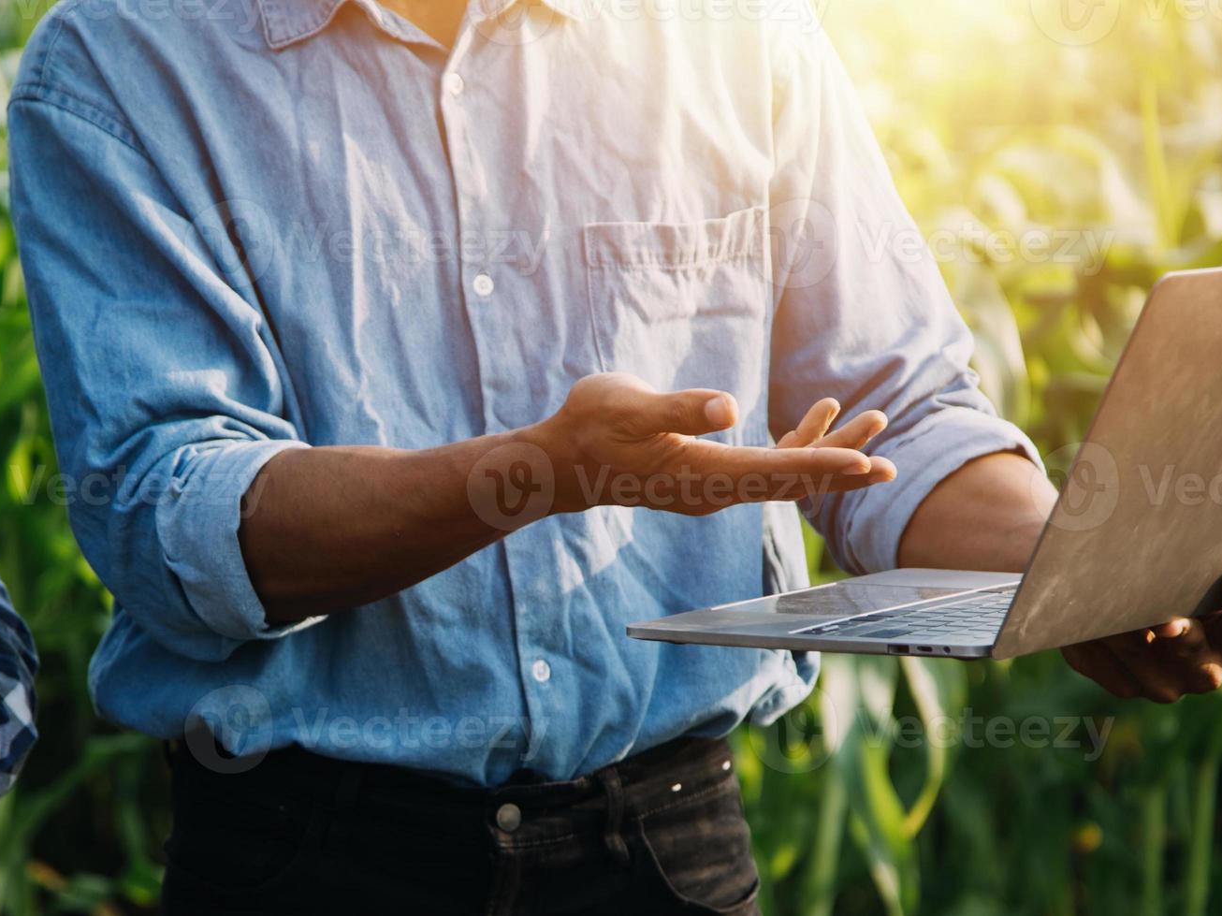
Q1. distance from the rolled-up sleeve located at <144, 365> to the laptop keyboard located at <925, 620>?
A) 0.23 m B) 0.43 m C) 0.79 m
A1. B)

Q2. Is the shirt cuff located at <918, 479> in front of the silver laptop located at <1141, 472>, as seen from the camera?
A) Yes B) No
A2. B)

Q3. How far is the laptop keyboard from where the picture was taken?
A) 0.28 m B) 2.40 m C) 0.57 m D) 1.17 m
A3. D)

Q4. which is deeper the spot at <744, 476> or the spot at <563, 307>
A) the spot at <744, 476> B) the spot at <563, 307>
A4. B)

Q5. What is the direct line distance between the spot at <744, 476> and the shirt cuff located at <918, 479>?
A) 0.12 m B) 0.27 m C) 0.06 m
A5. B)

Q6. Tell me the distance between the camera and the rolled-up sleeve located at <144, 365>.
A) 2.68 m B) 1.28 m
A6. B)

